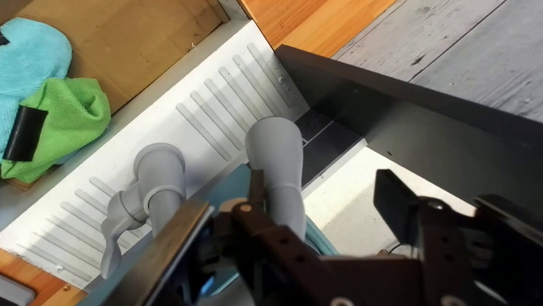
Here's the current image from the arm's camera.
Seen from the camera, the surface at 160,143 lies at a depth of 12.5 inches.
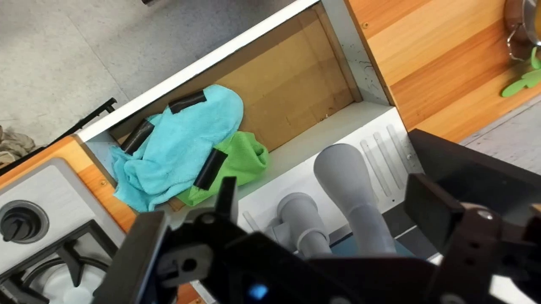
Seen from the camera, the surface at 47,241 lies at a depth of 13.5 inches.
